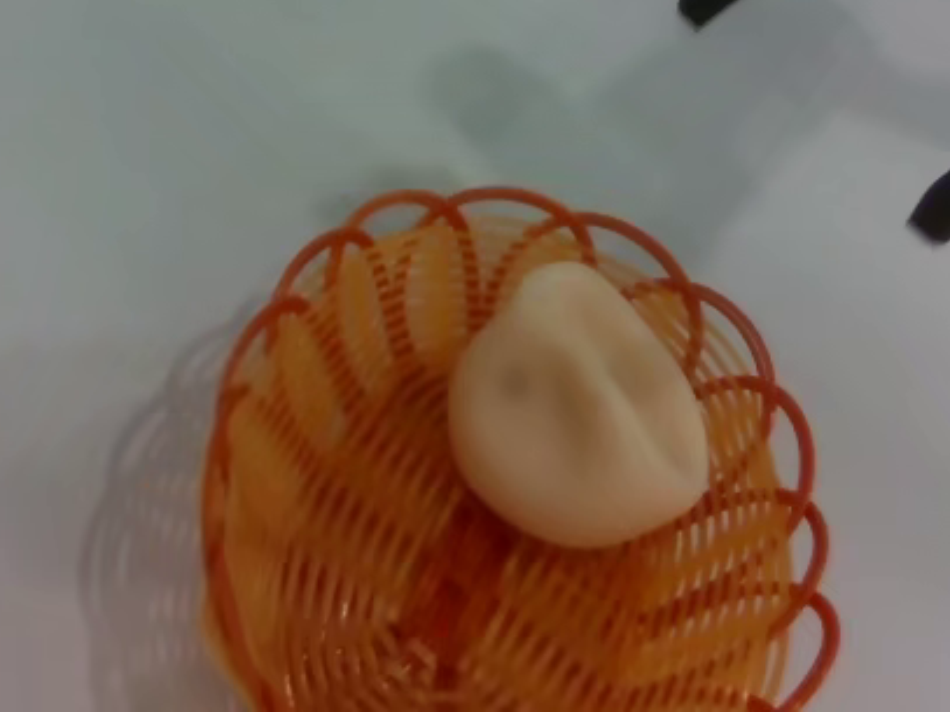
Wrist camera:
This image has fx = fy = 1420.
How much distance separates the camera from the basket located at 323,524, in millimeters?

Depth: 324 mm.

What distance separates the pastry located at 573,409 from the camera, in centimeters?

32.2 cm, roughly.

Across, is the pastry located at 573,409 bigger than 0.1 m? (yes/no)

no

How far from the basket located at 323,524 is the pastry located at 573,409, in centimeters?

Looks like 6.2 cm.

